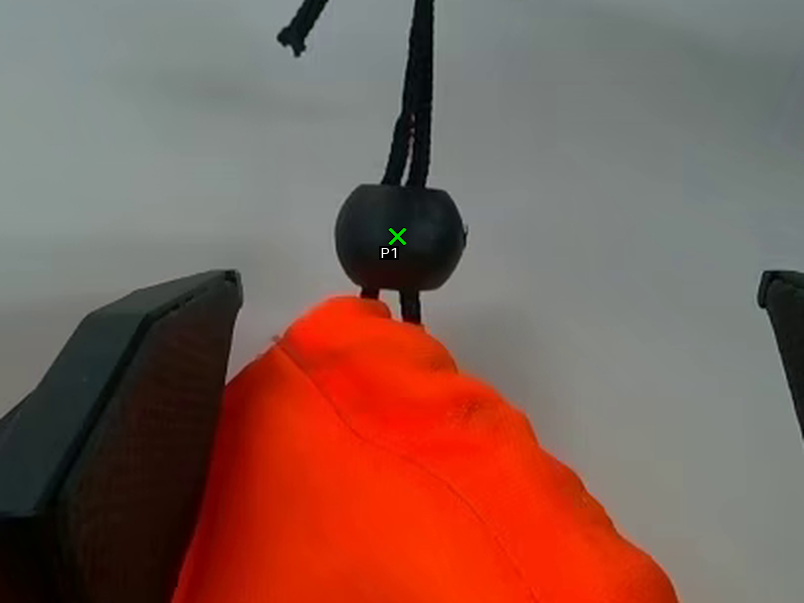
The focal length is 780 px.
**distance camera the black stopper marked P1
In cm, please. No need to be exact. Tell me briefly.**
Along the camera's viewing axis, the black stopper marked P1 is 10 cm out.

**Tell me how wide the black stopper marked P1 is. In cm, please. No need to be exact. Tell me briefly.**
The real-world width of the black stopper marked P1 is close to 2 cm.

